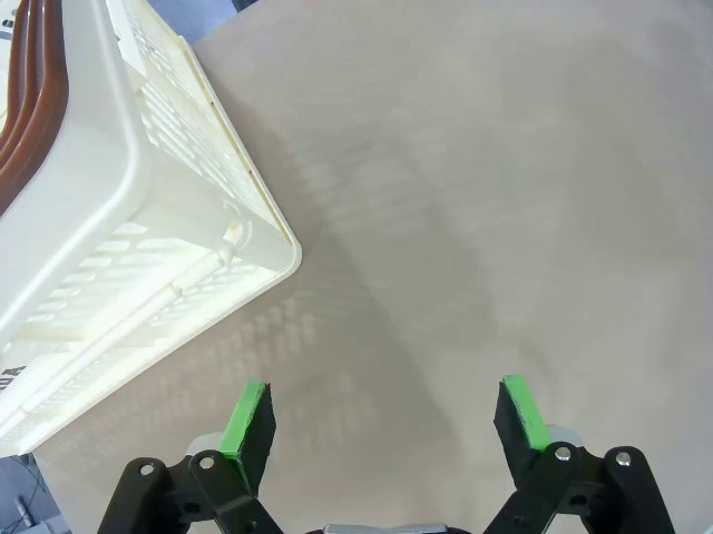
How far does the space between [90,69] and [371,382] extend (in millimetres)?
220

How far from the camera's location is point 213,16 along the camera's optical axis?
12.34 inches

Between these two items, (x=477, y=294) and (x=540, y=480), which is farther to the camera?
(x=477, y=294)

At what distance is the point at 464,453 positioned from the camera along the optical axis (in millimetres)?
229

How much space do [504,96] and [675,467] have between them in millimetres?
297

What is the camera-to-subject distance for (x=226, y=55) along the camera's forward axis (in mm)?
301

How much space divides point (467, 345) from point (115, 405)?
0.898 ft

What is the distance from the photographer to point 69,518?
274 mm

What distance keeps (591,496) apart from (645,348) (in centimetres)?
18.8

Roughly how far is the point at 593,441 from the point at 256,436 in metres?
0.217

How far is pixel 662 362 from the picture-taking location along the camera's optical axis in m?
0.211

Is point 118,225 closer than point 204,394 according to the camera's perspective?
Yes

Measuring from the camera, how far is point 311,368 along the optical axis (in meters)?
0.253

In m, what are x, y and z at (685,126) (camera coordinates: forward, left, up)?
(0.225, -0.260, 0.116)

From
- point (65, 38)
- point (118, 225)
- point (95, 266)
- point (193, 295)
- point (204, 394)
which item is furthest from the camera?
point (204, 394)

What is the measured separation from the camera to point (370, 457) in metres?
0.239

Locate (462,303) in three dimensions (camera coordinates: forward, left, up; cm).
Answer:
(24.2, -6.6, -1.8)

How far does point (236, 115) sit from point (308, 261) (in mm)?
134

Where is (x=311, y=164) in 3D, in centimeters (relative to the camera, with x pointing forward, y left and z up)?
(27.2, 3.0, 7.6)

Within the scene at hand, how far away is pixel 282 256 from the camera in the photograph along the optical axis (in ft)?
0.778

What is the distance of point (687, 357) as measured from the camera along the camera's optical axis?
0.680 feet

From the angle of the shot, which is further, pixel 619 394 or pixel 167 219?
pixel 619 394

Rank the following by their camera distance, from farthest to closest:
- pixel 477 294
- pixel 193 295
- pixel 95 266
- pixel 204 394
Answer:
pixel 204 394, pixel 477 294, pixel 193 295, pixel 95 266
